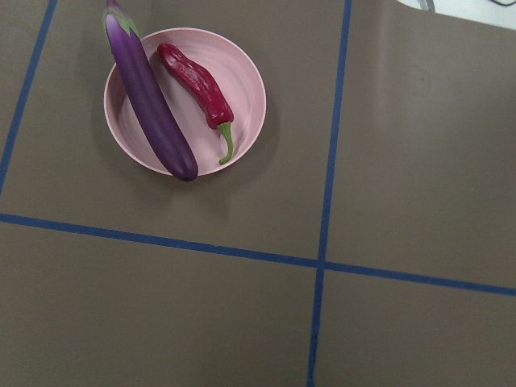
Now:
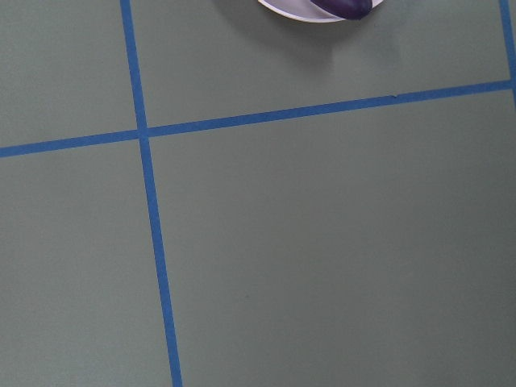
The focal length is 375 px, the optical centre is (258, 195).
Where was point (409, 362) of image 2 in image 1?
out of view
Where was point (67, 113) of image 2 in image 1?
out of view
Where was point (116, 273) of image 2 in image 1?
out of view
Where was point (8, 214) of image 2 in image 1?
out of view
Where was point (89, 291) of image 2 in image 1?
out of view
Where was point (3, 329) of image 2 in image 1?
out of view
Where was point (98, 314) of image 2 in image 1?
out of view
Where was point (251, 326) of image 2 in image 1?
out of view
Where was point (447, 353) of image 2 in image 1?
out of view
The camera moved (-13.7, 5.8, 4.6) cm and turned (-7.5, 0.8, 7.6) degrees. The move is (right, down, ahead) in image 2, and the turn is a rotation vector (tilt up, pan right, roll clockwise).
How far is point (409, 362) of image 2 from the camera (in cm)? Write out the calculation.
Same point in image 1: out of view, so can't triangulate
Depth by eye ~ 39.3 cm
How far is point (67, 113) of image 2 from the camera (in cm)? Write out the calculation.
Same point in image 1: out of view, so can't triangulate
Depth by eye ~ 38.7 cm
